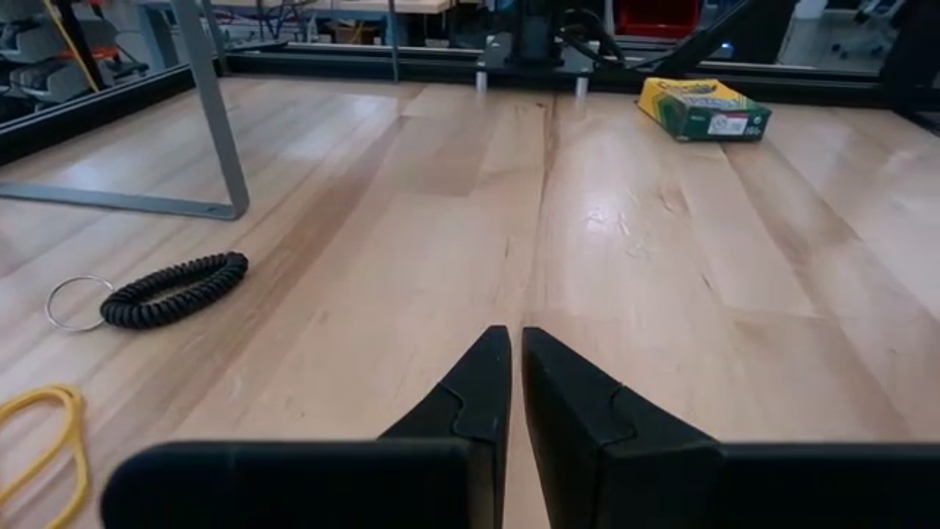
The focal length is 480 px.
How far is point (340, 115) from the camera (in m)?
0.44
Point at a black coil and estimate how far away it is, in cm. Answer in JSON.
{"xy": [210, 274], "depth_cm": 23.2}
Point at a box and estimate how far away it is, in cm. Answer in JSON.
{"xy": [699, 109], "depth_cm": 38.0}
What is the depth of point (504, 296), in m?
0.23
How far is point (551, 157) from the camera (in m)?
0.36
